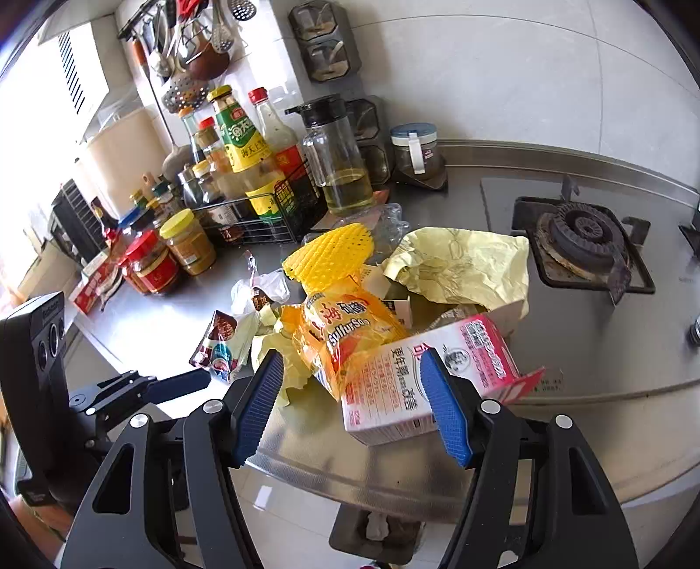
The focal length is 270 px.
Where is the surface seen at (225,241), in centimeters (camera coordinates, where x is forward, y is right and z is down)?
(46.5, -23.4, -8.8)

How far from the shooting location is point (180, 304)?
1.273 ft

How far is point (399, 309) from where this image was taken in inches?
9.11

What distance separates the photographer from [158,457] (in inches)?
2.20

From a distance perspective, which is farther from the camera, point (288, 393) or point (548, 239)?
point (548, 239)

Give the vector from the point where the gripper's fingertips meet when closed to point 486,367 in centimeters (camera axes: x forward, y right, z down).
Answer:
(1.7, 8.4, 1.2)

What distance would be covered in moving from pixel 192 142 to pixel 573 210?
2.141 feet

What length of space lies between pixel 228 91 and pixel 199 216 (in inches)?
9.41

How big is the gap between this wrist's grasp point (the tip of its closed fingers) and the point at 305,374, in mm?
94

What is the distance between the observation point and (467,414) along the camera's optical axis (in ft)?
0.232

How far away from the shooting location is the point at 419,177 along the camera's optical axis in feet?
1.407

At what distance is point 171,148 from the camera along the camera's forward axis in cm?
50.9

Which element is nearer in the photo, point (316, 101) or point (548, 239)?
point (548, 239)

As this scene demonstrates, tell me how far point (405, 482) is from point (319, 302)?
14.9 cm

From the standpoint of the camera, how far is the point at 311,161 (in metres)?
0.351

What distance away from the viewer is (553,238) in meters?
0.263

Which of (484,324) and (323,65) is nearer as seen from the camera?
(484,324)

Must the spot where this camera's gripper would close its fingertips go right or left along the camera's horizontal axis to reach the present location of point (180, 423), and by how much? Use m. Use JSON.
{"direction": "left", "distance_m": 0.058}

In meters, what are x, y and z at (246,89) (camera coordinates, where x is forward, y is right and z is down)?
(0.374, -0.193, -0.369)

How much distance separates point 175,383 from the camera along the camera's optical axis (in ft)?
0.525

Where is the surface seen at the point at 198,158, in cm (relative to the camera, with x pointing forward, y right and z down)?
(41.8, -29.2, -25.0)

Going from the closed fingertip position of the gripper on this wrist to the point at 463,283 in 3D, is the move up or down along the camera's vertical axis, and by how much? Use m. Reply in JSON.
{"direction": "up", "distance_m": 0.040}

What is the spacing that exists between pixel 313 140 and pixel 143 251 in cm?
33.8

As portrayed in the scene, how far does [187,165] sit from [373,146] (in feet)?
1.136

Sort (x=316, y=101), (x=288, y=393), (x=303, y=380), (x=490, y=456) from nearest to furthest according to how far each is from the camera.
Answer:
(x=490, y=456) < (x=303, y=380) < (x=288, y=393) < (x=316, y=101)

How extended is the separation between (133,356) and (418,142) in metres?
0.586

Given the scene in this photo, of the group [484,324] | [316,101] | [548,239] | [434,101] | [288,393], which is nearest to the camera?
[484,324]
